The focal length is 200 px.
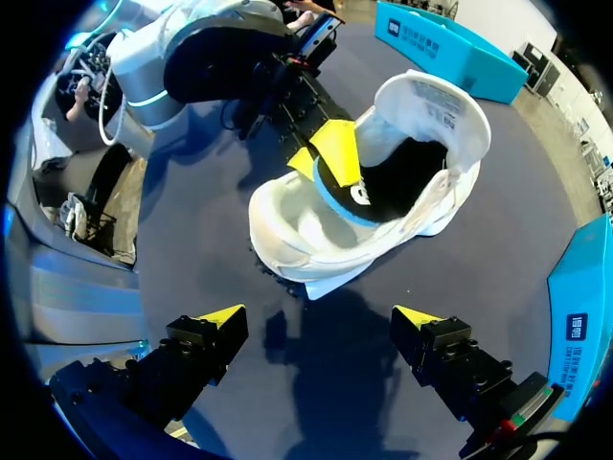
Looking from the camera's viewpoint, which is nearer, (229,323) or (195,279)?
(229,323)

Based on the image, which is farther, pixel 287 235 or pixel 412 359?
pixel 287 235

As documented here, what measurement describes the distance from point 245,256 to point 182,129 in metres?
0.310

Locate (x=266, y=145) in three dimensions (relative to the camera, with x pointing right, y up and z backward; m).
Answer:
(-0.074, 0.126, -0.255)

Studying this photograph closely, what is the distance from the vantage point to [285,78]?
0.348 feet

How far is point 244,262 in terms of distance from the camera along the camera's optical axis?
0.212m

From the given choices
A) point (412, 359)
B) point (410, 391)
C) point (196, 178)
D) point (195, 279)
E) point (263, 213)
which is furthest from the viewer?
point (196, 178)

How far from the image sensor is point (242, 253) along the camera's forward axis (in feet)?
0.704

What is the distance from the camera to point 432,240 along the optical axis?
20.5 centimetres

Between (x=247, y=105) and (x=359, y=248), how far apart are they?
145 millimetres

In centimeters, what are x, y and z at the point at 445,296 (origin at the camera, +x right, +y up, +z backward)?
(14.1, -6.8, -18.7)

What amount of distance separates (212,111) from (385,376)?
0.495m

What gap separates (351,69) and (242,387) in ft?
1.821

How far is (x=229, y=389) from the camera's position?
0.170 m

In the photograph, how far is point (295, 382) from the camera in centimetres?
17.2

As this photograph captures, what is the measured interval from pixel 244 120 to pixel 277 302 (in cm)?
17.9

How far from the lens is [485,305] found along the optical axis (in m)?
0.178

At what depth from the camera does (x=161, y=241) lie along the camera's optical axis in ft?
0.744

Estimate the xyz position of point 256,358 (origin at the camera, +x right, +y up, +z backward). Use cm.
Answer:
(-6.9, -13.4, -18.2)

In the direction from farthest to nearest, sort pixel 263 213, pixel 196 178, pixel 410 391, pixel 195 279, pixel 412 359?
pixel 196 178 > pixel 195 279 > pixel 410 391 > pixel 263 213 > pixel 412 359

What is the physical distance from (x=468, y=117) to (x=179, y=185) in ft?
1.133

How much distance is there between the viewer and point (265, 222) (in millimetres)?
101

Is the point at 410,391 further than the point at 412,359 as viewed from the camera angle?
Yes
